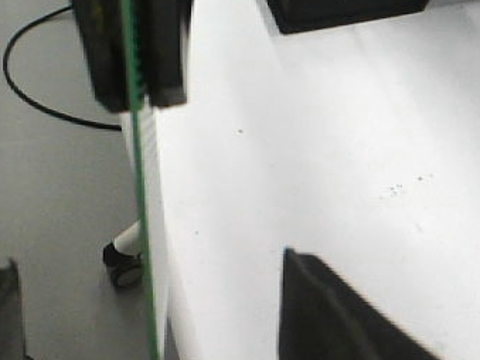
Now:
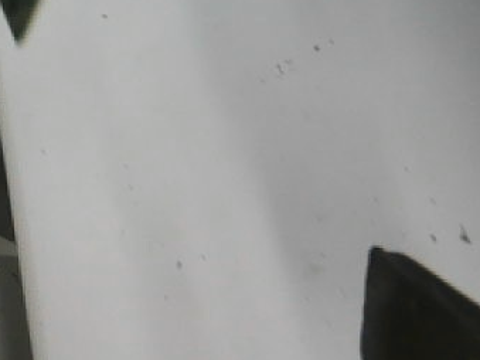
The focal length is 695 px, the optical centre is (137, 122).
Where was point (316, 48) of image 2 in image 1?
[421, 178]
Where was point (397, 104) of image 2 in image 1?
out of view
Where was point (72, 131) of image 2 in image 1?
[222, 218]
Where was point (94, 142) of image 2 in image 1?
[243, 229]
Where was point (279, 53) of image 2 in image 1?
[391, 179]
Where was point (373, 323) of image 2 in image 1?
on the gripper
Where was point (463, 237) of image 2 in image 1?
out of view
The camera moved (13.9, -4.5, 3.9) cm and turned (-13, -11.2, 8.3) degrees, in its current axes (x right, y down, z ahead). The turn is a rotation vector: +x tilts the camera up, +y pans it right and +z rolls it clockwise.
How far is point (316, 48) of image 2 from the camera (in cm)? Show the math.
In image 1: (421, 178)
Lens distortion: small
Without the rotation = (421, 178) rotated by (13, 11.2, -8.3) degrees = (596, -41)
Disparity in x = 596 - 316 = 280 px
Pixels from centre = 596 - 137 = 459 px
Depth = (focal length · move right - pixels from centre · move ahead) / disparity = (695 · 13.9 - 459 · 3.9) / 280 = (9660.5 - 1790.1) / 280 = 7870.4 / 280 = 28.1 cm
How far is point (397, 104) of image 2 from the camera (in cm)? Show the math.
In image 1: out of view, so can't triangulate
Depth ≈ 26.6 cm
